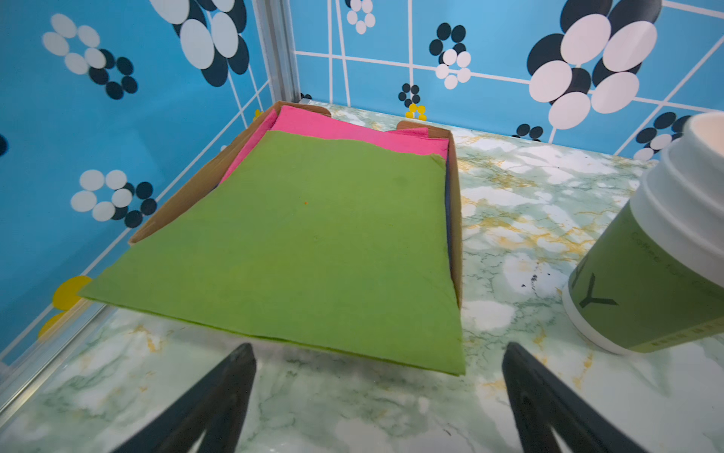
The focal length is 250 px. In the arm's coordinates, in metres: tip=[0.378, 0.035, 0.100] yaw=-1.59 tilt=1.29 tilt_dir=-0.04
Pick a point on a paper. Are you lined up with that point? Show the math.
Paper: pixel (307, 255)
Spot straight below the gripper: (361, 414)
Error right in the picture ≈ -0.040 m
Error up in the picture ≈ 0.068 m
Picture right, in the arm's axes = (cos(yaw), sin(yaw)) = (cos(-1.59), sin(-1.59)) = (-0.019, -1.000)
Picture up, in the arm's axes = (-sin(yaw), cos(yaw)) = (1.000, -0.019)
Move = error right × picture right + error up × picture up = -0.040 × (-0.019, -1.000) + 0.068 × (1.000, -0.019) = (0.069, 0.039) m
New position = tip + move = (0.378, 0.035) + (0.069, 0.039) = (0.447, 0.074) m
Distance to move = √(0.069² + 0.039²) = 0.079 m
Lined up (within 0.02 m)? 0.079 ≥ 0.02, so no
